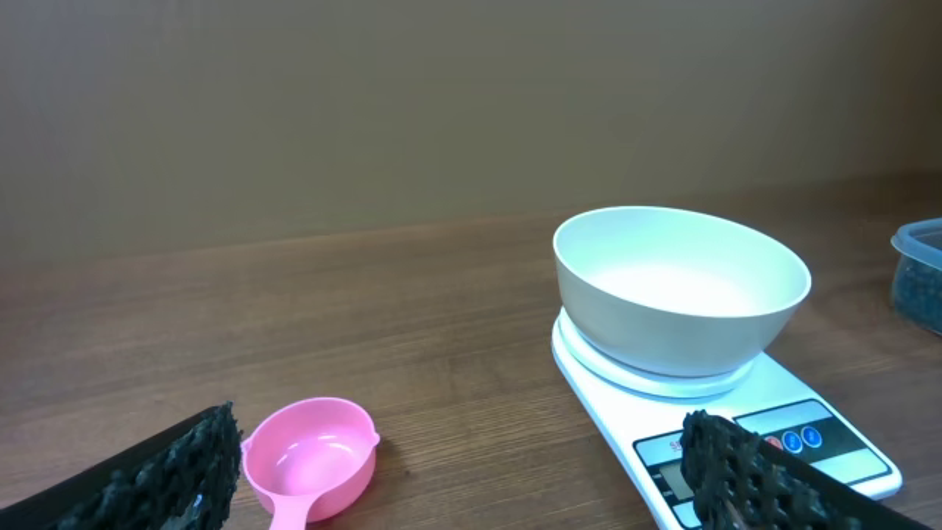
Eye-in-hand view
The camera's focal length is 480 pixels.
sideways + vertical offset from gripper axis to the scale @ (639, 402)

11.0 centimeters to the right, 14.6 centimeters down

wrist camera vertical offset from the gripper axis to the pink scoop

16.5 centimeters down

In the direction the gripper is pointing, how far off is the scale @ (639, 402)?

approximately 17.1 centimeters

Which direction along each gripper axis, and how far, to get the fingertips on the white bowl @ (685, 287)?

17.7 centimeters to the right, 11.8 centimeters down, 27.8 centimeters forward

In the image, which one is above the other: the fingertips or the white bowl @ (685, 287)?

the white bowl @ (685, 287)

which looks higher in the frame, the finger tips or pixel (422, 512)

the finger tips

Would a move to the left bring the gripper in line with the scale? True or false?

false

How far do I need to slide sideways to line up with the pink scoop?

10.2 centimeters to the left

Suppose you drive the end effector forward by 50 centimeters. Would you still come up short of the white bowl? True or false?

false

